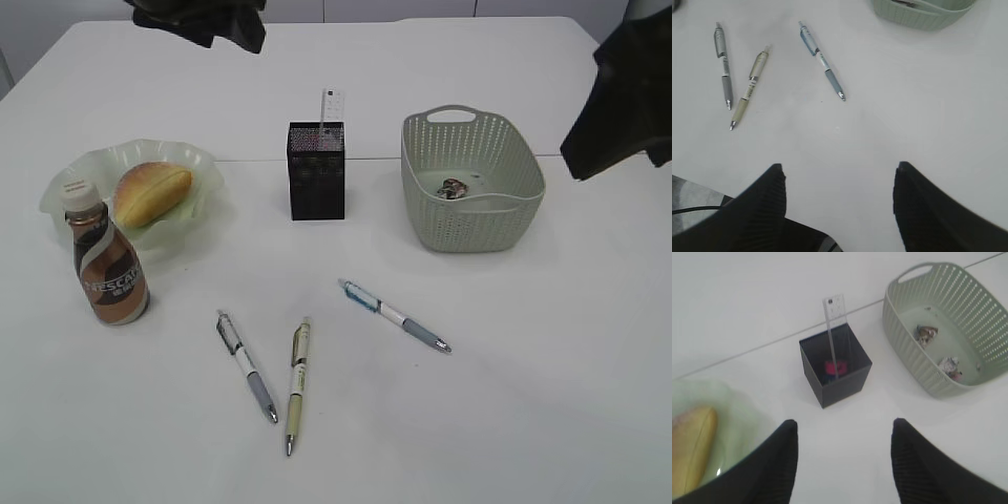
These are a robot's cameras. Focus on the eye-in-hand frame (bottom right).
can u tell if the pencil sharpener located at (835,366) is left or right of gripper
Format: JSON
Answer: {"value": "left"}
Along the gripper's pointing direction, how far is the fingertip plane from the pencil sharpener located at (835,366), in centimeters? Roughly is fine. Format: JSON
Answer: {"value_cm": 25}
